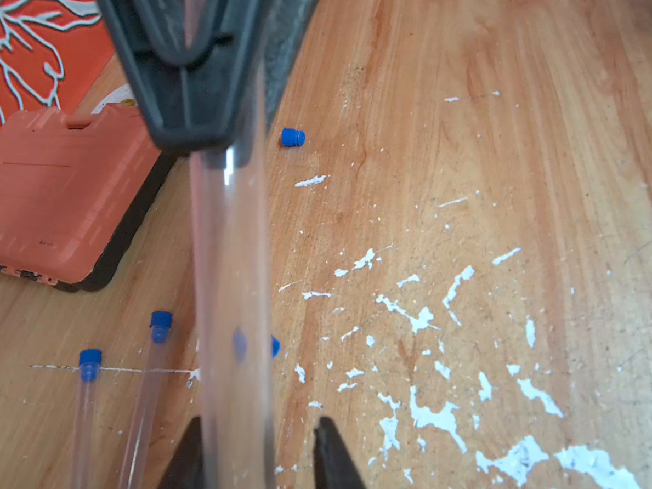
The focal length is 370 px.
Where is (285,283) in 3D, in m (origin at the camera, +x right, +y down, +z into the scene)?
(-0.033, 0.028, 0.283)

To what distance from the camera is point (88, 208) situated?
299 mm

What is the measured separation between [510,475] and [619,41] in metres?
0.322

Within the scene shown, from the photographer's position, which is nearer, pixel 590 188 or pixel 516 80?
pixel 590 188

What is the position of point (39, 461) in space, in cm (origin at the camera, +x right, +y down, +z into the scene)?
(-21.4, 15.2, 25.2)

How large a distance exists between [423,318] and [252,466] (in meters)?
0.185

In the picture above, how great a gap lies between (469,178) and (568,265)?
0.084 m

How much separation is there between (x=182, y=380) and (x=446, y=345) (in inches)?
7.12

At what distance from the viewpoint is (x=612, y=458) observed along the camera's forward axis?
200 mm

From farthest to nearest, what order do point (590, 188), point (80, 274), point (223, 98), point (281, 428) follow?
point (80, 274) → point (590, 188) → point (281, 428) → point (223, 98)

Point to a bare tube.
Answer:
(233, 279)

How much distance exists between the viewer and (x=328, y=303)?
26.7cm

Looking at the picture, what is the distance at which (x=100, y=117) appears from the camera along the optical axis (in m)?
0.369

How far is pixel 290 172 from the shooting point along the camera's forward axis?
1.114 ft

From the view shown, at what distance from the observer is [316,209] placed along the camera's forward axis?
0.312m

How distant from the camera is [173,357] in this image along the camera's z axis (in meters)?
0.271

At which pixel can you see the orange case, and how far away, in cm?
(44, 195), 32.3 cm

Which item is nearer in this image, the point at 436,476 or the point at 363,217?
the point at 436,476

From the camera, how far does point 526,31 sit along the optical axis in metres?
0.359
